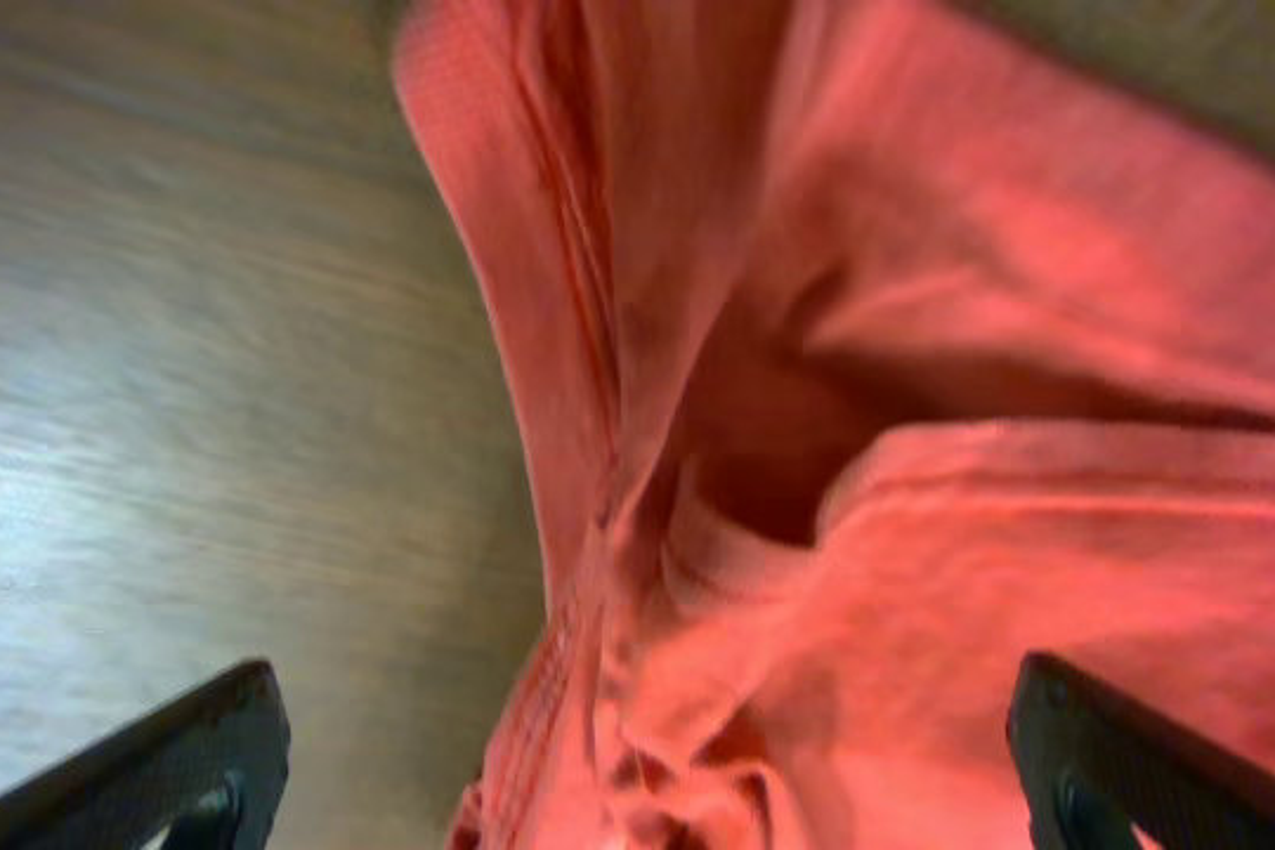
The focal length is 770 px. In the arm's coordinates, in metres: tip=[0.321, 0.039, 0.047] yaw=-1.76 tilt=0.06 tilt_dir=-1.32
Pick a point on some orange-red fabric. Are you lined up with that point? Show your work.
Orange-red fabric: pixel (952, 345)
Where the gripper would land: (635, 482)
Gap right in the image: about 0.056 m
Gap up in the image: about 0.027 m
Image right, in the arm's axes = (cos(yaw), sin(yaw)) = (cos(-1.76), sin(-1.76)) = (-0.188, -0.982)
Image up, in the arm's axes = (-sin(yaw), cos(yaw)) = (0.982, -0.188)
Move = gap right * image right + gap up * image up = 0.056 * (-0.188, -0.982) + 0.027 * (0.982, -0.188) = (0.016, -0.060) m
Goal = tip + move = (0.321, 0.039) + (0.016, -0.060) = (0.337, -0.021) m
Length of the move = sqrt(0.016^2 + (-0.060)^2) = 0.062 m
Lined up (within 0.02 m)? 0.062 >= 0.02, so no
